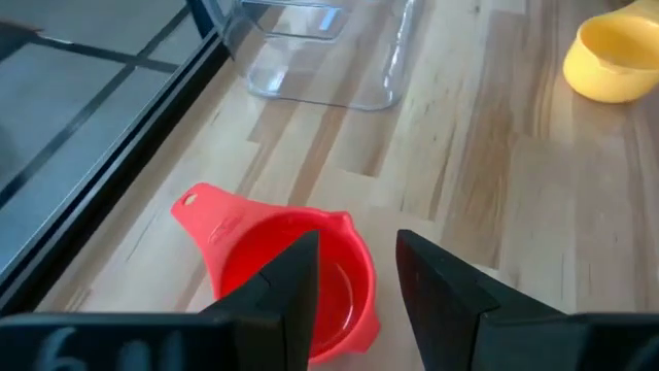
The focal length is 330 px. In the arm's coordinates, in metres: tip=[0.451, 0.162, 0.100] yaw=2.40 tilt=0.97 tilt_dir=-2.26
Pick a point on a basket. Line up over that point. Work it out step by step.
Basket: at (310, 62)
Where the gripper would land: (364, 300)
Offset right in the picture ≈ -0.039 m
Offset up in the picture ≈ 0.240 m
Picture right, in the arm's axes = (cos(yaw), sin(yaw)) = (cos(2.40), sin(2.40)) = (-0.737, 0.675)
Picture up, in the arm's axes = (-sin(yaw), cos(yaw)) = (-0.675, -0.737)
Move = offset right × picture right + offset up × picture up = -0.039 × (-0.737, 0.675) + 0.240 × (-0.675, -0.737) = (-0.133, -0.203) m
Target = tip + move = (0.451, 0.162) + (-0.133, -0.203) = (0.318, -0.041) m
Distance to move = √((-0.133)² + (-0.203)²) = 0.243 m
Lined up to begin with (within 0.02 m)? 0.243 ≥ 0.02, so no
